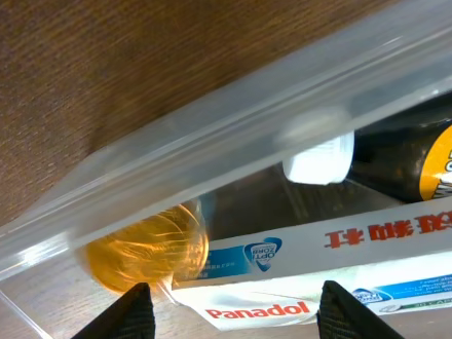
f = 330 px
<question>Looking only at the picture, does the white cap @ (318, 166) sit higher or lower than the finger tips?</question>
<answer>higher</answer>
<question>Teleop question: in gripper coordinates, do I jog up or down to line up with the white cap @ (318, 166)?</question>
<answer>up</answer>
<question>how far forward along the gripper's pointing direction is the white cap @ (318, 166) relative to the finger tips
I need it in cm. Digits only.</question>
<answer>4.5</answer>
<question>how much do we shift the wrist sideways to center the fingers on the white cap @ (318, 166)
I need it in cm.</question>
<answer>right by 3.1</answer>
